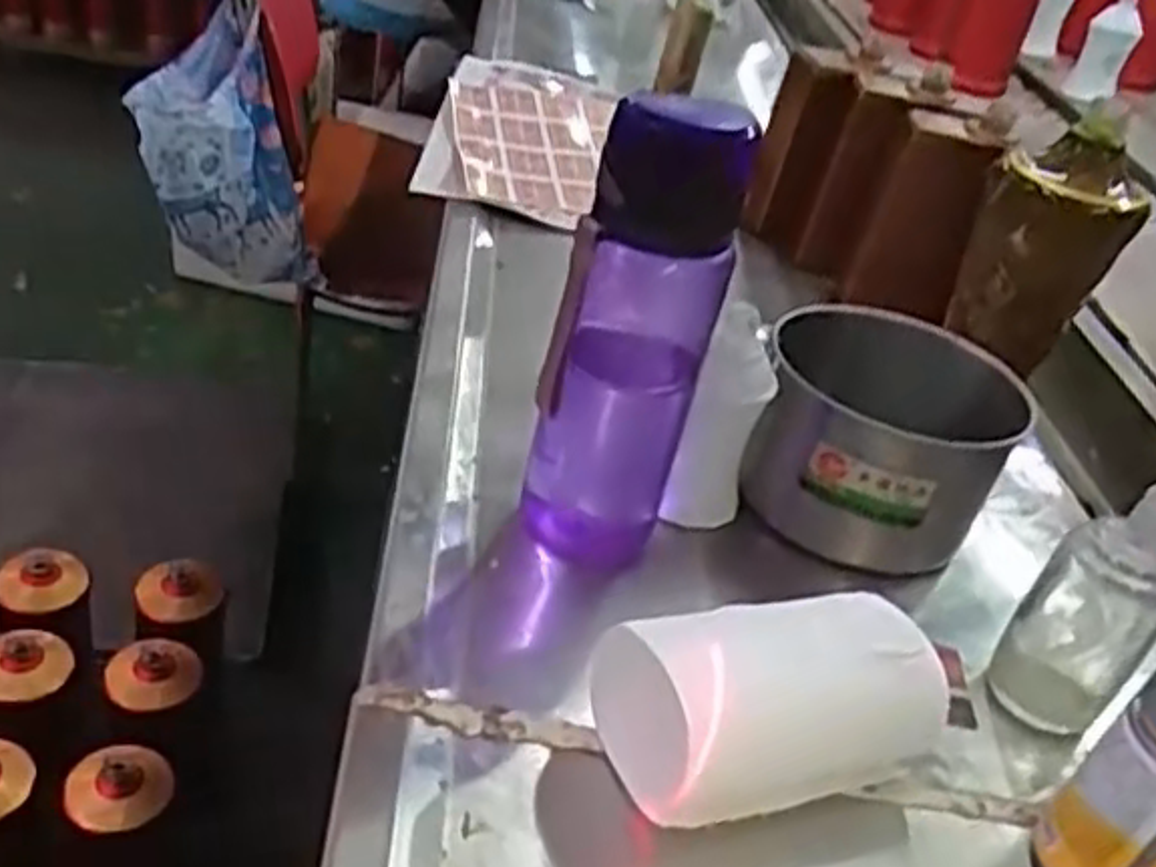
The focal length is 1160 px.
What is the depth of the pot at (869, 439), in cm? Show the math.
Edges: (771, 355), (1034, 421)
Physical size ≈ 15.0 cm
Size in the image = √((1034 - 771)² + (421 - 355)²) = 271 px
Depth = focal length × physical size / size in the image = 1160 × 15.0 / 271 = 64.2 cm
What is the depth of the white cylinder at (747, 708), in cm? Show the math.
Edges: (597, 735), (947, 681)
Physical size ≈ 14.8 cm
Size in the image = √((947 - 597)² + (735 - 681)²) = 354 px
Depth = focal length × physical size / size in the image = 1160 × 14.8 / 354 = 48.5 cm
